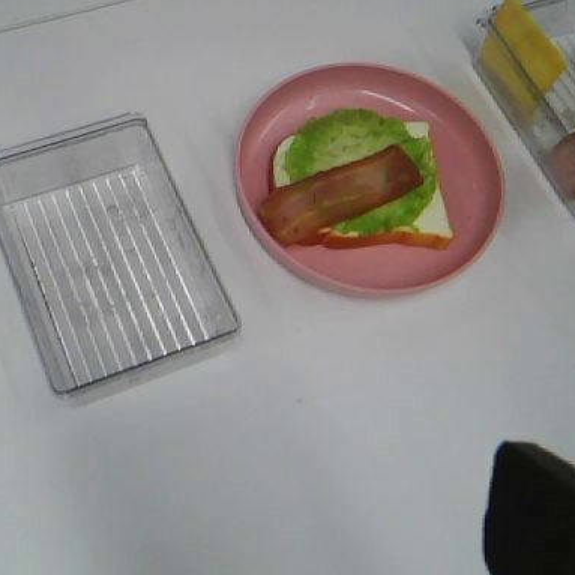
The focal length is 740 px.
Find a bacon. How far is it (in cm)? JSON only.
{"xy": [304, 207], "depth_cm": 55.2}
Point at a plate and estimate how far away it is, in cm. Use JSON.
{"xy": [467, 159], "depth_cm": 59.8}
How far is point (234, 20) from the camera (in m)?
0.662
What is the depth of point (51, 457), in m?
0.498
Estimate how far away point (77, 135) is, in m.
0.544
